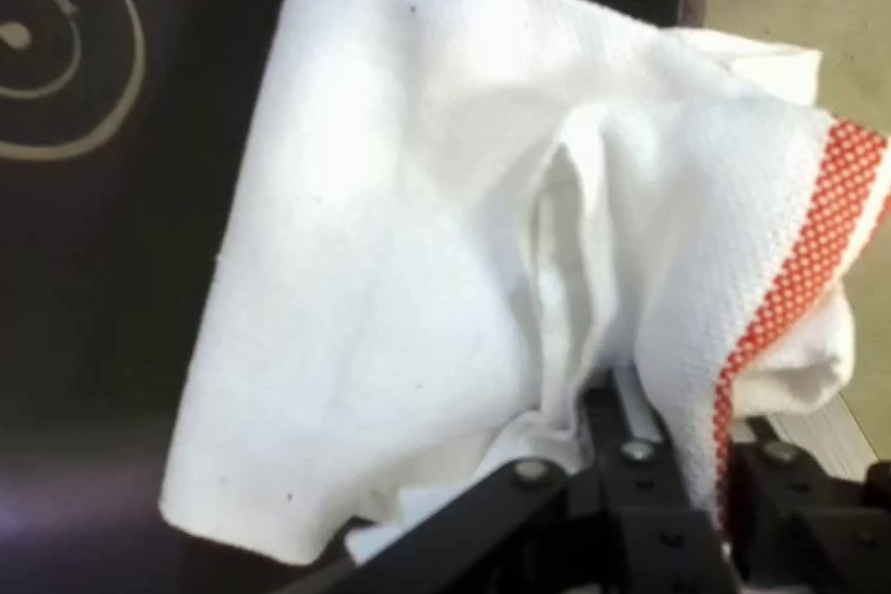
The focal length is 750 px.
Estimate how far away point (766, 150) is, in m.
0.12
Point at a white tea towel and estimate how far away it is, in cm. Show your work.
Position in the image: (557, 196)
Opposite edges: (229, 227), (844, 380)
Size in pixels = √((844 − 229)² + (380 − 227)²) = 634 px
Actual size ≈ 12.7 cm
Depth = focal length × actual size ÷ size in pixels = 750 × 12.7 ÷ 634 = 15.0 cm
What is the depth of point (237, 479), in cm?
16.5
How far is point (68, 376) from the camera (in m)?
0.22
